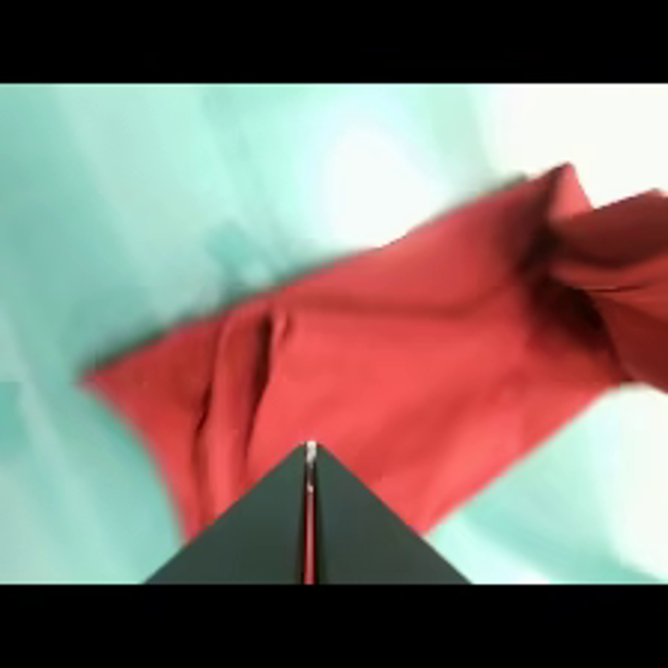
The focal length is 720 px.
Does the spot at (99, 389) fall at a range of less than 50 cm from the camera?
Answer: yes
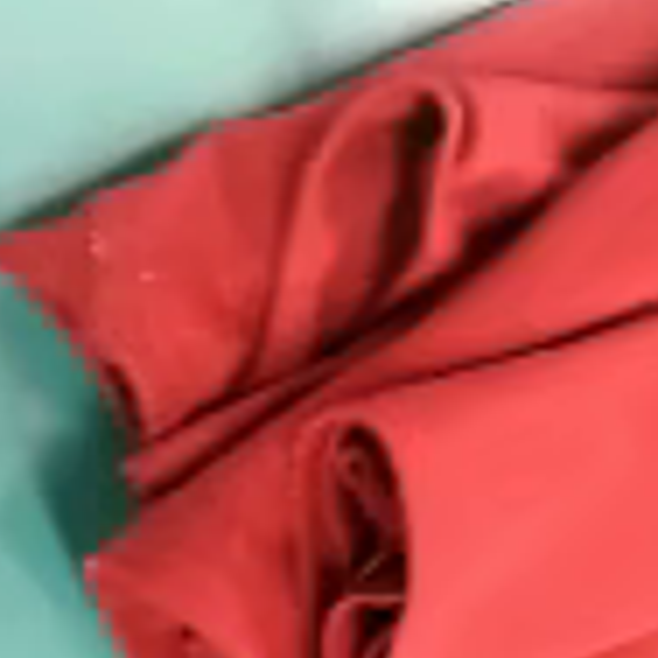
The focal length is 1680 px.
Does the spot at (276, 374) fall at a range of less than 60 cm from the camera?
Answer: yes
